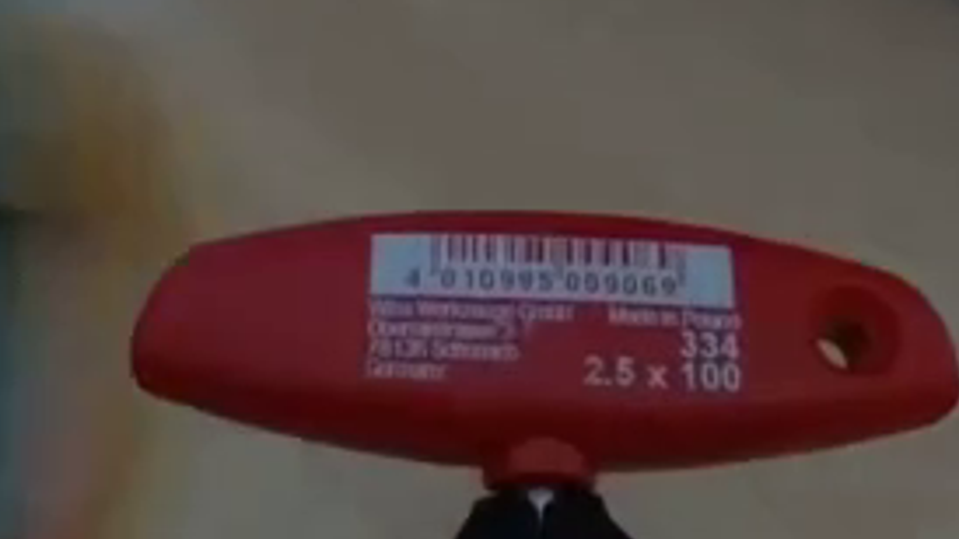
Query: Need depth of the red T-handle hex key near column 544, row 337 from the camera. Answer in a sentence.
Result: The range from the camera to the red T-handle hex key near column 544, row 337 is 10.5 cm.
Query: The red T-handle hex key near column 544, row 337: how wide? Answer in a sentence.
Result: From the image, the width of the red T-handle hex key near column 544, row 337 is estimated at 2.3 cm.
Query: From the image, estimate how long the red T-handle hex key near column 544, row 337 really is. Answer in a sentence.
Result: The actual length of the red T-handle hex key near column 544, row 337 is close to 7.8 cm.
